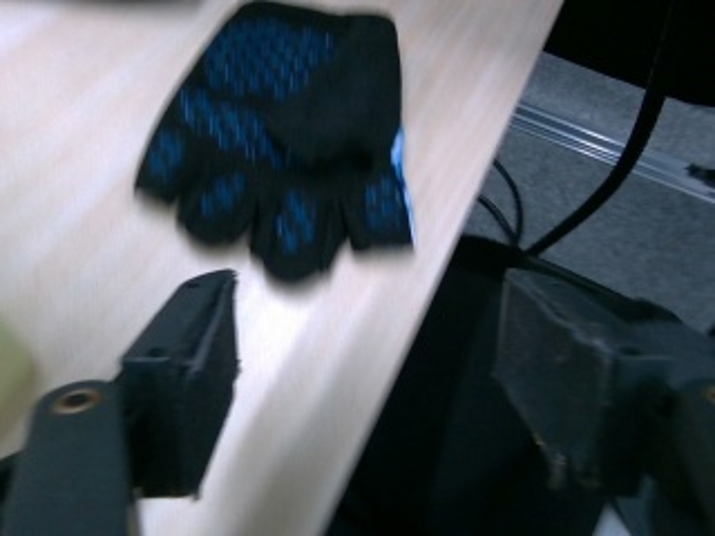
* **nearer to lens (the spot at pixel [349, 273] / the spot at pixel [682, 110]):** spot at pixel [349, 273]
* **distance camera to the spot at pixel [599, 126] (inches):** 45.8
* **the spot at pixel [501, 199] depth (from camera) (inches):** 39.4
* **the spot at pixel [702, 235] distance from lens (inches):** 40.1
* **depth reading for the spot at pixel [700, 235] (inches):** 40.1
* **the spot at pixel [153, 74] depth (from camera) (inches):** 7.3
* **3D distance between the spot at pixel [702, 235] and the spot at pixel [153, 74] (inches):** 45.0
